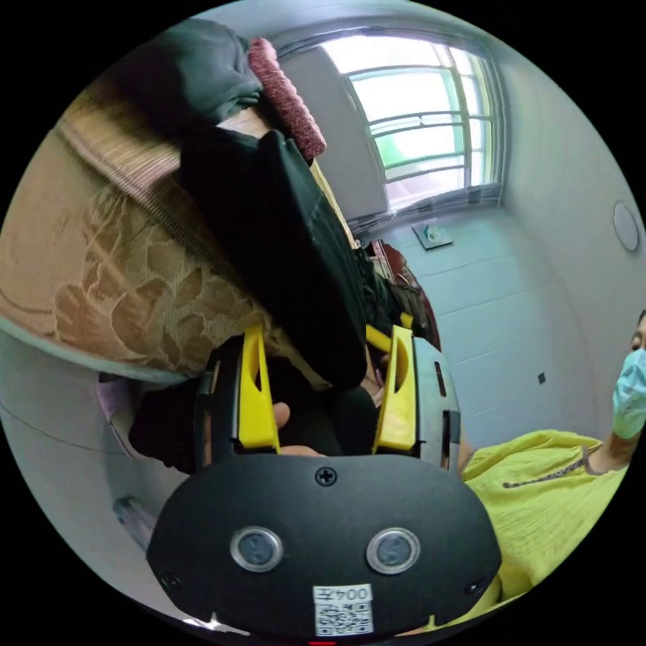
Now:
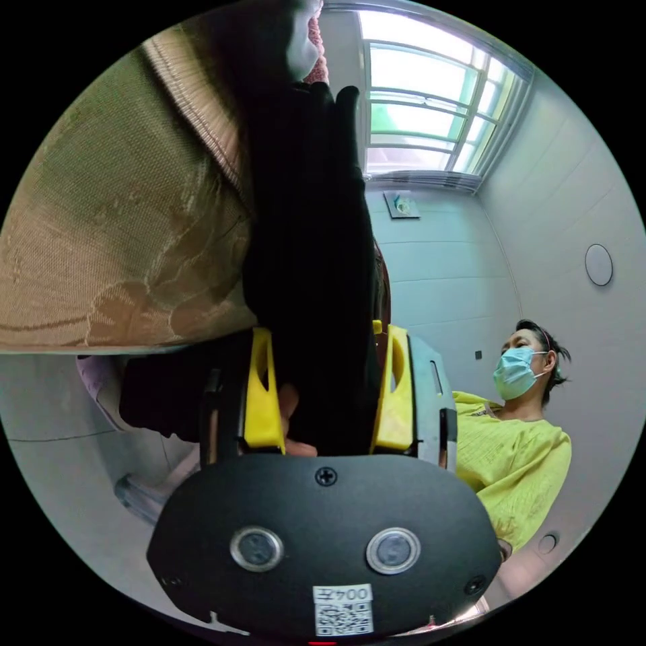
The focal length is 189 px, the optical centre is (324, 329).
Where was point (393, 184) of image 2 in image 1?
[419, 215]
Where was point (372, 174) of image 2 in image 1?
[397, 210]
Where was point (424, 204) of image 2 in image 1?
[454, 227]
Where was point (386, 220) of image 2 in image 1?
[420, 253]
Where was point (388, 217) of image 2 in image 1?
[421, 249]
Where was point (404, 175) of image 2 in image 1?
[427, 203]
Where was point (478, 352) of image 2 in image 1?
[541, 376]
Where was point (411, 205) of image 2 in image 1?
[441, 232]
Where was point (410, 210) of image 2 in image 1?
[441, 237]
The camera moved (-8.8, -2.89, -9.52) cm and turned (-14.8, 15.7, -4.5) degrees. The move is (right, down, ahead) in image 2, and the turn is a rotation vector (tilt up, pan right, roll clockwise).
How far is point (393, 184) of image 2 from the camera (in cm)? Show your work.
In image 1: (419, 215)
Lens distortion: too large to triangulate
Depth by eye ≈ 253.3 cm
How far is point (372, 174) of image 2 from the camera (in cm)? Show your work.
In image 1: (397, 210)
Lens distortion: too large to triangulate
Depth by eye ≈ 240.4 cm
